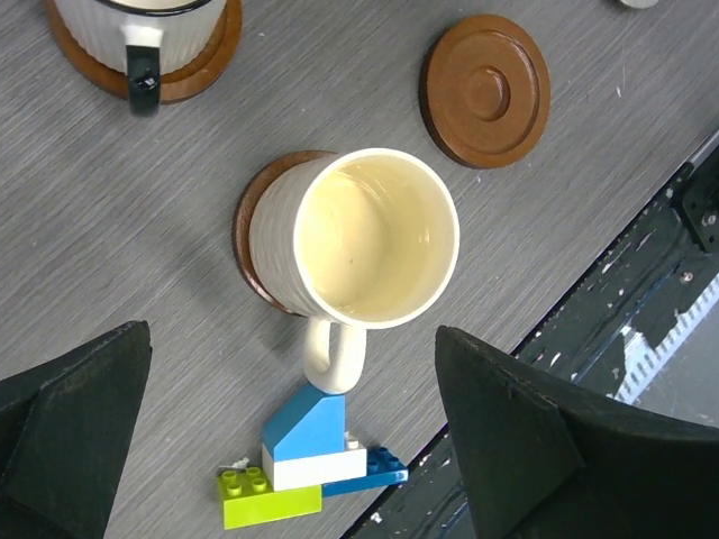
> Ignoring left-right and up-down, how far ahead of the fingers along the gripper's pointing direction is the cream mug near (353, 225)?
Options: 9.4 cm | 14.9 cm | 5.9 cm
14.9 cm
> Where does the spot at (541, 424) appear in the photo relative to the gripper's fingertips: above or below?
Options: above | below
below
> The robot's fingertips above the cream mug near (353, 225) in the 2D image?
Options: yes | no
no
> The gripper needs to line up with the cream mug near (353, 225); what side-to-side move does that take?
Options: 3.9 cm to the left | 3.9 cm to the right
3.9 cm to the right
